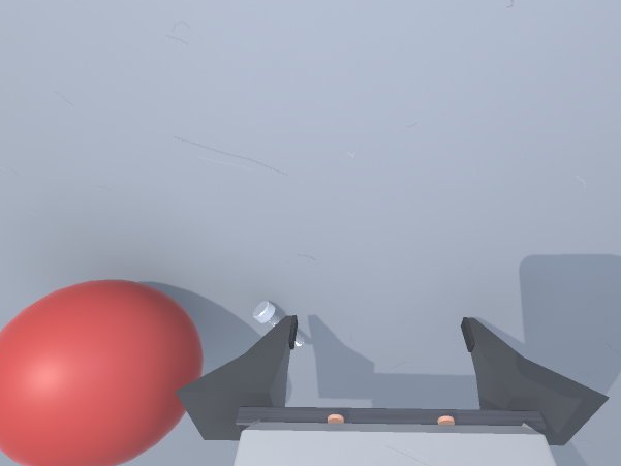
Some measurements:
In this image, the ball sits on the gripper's left.
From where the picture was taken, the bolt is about 15.7cm away.
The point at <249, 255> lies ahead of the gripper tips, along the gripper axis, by 1.2cm.
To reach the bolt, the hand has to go left.
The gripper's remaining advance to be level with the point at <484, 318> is 0.7cm.
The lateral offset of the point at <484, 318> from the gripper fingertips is 4.9cm to the right.
